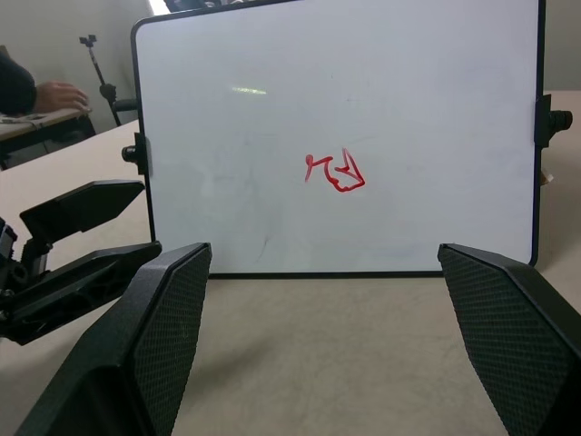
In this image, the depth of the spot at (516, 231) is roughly 10 inches.
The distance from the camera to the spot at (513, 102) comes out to 9 inches.
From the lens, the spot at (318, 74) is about 10 inches away.
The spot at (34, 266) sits 8 inches from the camera.
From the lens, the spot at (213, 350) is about 9 inches away.
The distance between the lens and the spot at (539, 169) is 10 inches.
